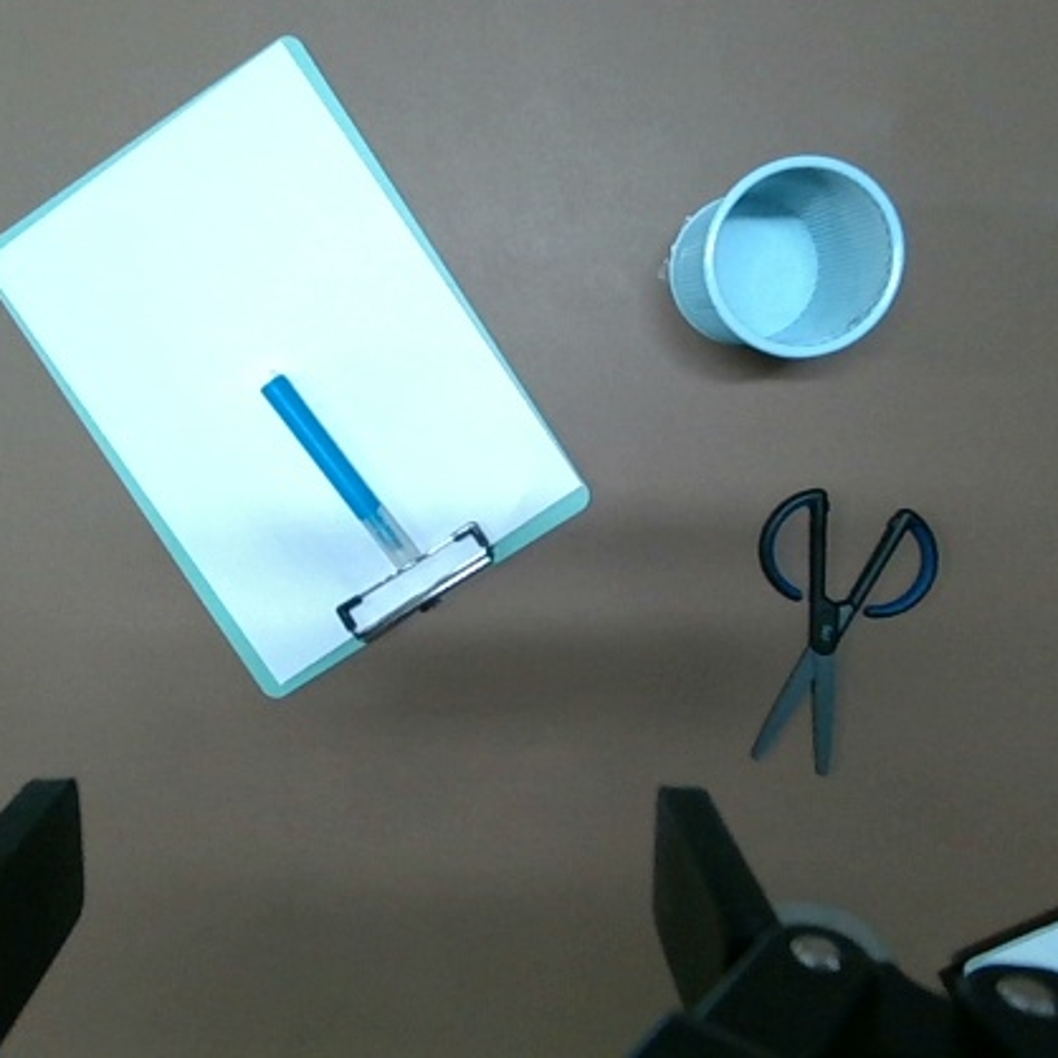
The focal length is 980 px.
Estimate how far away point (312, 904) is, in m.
0.584
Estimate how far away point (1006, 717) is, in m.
0.549
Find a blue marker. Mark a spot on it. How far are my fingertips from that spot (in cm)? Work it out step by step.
Where the fingertips would meet: pixel (376, 811), depth ~ 16.4 cm
Blue marker: pixel (279, 393), depth ~ 54.2 cm
Ahead = object depth - fingertip depth = 54.2 - 16.4 = 37.8 cm
Right of the fingertips ~ -7.9 cm
Down from the fingertips ~ -9.4 cm
Straight-line distance = sqrt(ahead**2 + right**2 + down**2) = sqrt(37.8**2 + (-7.9)**2 + (-9.4)**2) = 39.7 cm
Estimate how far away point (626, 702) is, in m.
0.561
